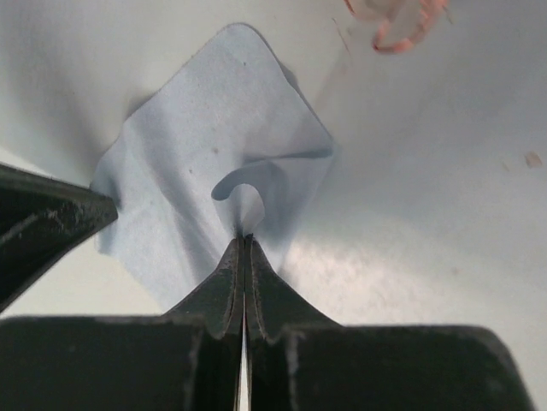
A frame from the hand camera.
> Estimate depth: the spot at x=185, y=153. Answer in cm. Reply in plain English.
In this image, the depth of the spot at x=185, y=153 is roughly 15.2 centimeters.
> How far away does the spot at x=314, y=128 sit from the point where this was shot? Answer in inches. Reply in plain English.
The spot at x=314, y=128 sits 5.3 inches from the camera.
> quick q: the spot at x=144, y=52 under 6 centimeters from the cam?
no
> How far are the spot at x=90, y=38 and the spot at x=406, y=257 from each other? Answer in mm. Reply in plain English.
The 3D distance between the spot at x=90, y=38 and the spot at x=406, y=257 comes to 152 millimeters.
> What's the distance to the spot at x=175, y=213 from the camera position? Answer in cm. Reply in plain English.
Looking through the camera, the spot at x=175, y=213 is about 16.6 centimeters away.
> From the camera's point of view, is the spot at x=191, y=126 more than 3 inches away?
yes
